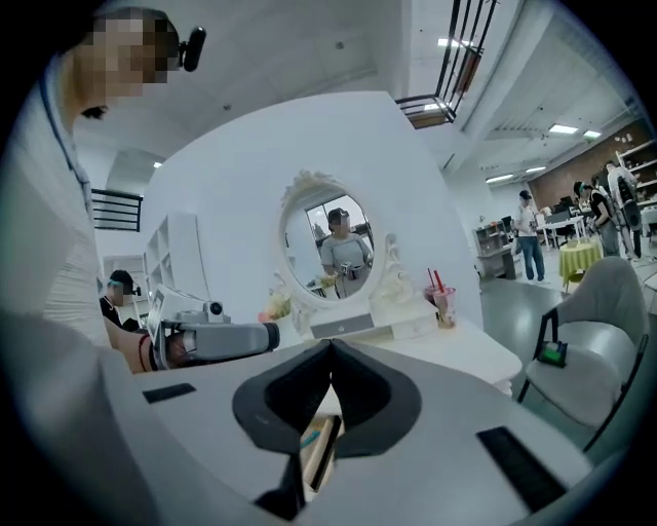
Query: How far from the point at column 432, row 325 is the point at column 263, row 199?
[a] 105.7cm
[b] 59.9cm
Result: a
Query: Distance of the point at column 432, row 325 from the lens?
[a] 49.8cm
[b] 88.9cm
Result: a
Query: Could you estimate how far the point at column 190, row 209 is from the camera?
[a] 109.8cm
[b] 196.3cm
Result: a
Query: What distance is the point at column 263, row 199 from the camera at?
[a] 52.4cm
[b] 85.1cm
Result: b
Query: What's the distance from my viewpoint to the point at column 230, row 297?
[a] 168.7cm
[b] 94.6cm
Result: b
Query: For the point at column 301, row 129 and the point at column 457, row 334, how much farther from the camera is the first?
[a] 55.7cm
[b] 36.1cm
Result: b
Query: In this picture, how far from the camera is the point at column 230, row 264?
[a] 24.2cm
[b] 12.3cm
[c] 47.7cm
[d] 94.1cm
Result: d
